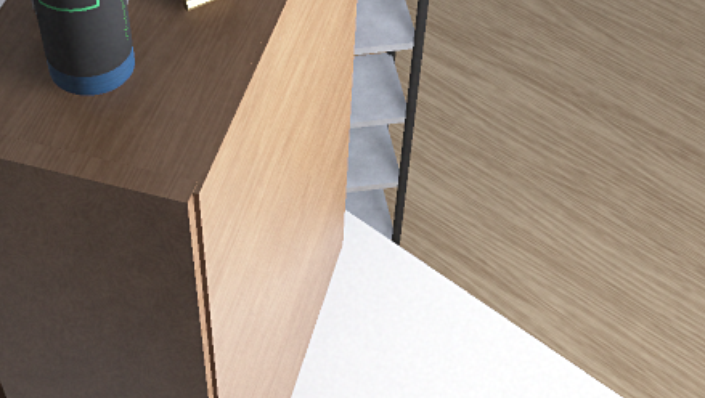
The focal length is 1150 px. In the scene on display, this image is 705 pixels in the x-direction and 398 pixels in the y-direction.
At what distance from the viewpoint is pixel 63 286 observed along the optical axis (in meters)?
0.712

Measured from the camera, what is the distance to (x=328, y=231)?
1.113 meters

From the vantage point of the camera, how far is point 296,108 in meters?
0.822

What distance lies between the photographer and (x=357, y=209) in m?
2.216

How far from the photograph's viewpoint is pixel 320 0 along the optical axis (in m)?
0.819

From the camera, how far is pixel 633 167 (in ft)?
7.644

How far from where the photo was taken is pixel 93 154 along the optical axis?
0.630m

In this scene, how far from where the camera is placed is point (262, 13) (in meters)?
0.708
